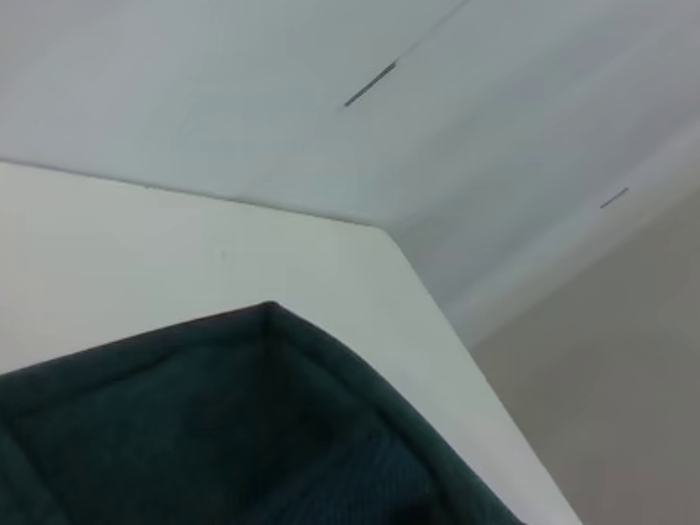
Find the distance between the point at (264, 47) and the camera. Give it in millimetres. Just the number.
569

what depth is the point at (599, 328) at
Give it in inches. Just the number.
57.6

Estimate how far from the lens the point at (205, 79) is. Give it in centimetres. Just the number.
56.7

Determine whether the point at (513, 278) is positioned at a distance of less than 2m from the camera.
yes

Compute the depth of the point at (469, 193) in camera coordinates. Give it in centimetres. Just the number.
97.4

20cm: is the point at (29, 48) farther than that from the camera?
yes

